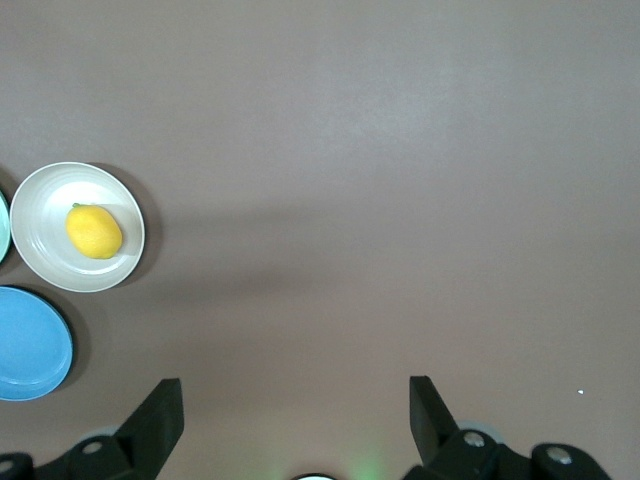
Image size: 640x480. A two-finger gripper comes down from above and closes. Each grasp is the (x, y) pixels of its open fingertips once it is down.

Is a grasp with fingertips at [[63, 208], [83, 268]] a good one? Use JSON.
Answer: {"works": false, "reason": "slips"}

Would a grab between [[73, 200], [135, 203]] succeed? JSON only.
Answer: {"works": false, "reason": "slips"}

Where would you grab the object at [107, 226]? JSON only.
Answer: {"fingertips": [[83, 201], [109, 260]]}

